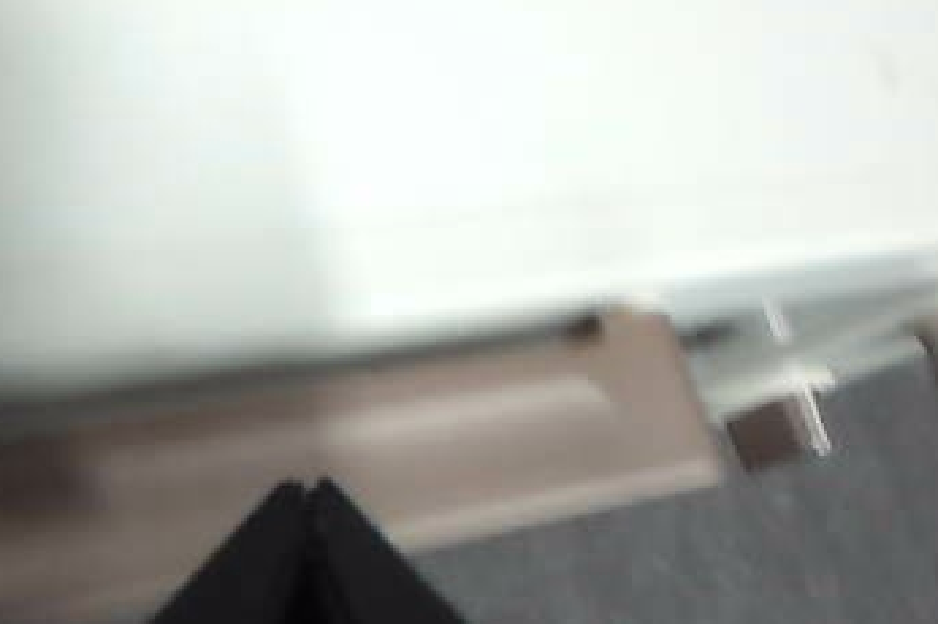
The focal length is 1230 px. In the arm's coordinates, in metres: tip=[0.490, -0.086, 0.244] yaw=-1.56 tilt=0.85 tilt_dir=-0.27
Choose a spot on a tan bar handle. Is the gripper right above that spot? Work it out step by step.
Tan bar handle: pixel (207, 500)
Going straight down, the gripper lands at: (253, 610)
Error right in the picture: about -0.003 m
Error up in the picture: about 0.016 m
Picture right, in the arm's axes = (cos(yaw), sin(yaw)) = (cos(-1.56), sin(-1.56)) = (0.011, -1.000)
Picture up, in the arm's axes = (-sin(yaw), cos(yaw)) = (1.000, 0.011)
Move = error right * picture right + error up * picture up = -0.003 * (0.011, -1.000) + 0.016 * (1.000, 0.011) = (0.016, 0.003) m
New position = tip + move = (0.490, -0.086) + (0.016, 0.003) = (0.506, -0.083) m
Length of the move = sqrt(0.016^2 + 0.003^2) = 0.016 m
Lined up (within 0.02 m)? 0.016 < 0.02, so yes
